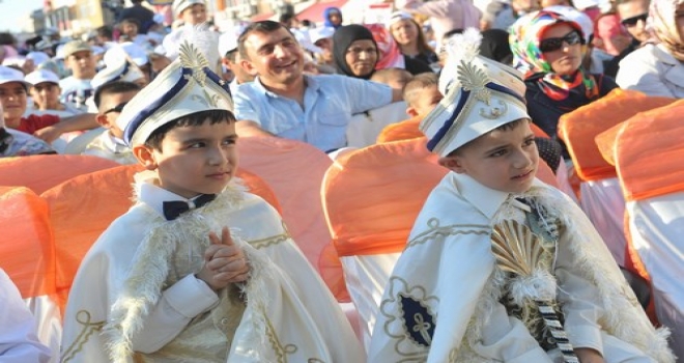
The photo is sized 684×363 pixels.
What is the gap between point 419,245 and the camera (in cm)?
311

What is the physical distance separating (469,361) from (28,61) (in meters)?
9.92

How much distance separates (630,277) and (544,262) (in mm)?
1131

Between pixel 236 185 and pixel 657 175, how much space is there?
1717 millimetres

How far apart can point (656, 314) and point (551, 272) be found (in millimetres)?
1003

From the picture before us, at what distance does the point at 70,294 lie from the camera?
9.87ft

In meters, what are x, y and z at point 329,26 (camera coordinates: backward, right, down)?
(-11.88, -0.15, -1.79)

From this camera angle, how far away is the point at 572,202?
128 inches

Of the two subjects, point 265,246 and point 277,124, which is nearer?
point 265,246

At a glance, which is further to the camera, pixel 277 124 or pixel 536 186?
pixel 277 124

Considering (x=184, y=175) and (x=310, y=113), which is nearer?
(x=184, y=175)

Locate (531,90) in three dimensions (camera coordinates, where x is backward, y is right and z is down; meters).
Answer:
(-5.21, 0.96, -0.46)

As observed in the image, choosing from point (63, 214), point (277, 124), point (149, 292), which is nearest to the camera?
point (149, 292)

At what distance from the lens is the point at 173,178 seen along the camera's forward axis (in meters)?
3.01

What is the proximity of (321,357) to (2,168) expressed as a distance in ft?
5.75

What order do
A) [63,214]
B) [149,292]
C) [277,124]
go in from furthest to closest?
1. [277,124]
2. [63,214]
3. [149,292]

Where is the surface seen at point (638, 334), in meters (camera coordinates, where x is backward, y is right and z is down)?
(-3.08, 0.89, 0.46)

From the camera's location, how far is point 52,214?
378cm

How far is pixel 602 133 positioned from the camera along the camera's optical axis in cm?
418

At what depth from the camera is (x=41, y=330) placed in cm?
360

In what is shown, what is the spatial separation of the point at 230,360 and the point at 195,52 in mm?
935

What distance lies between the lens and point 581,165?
4.35 m

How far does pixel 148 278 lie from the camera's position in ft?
9.46
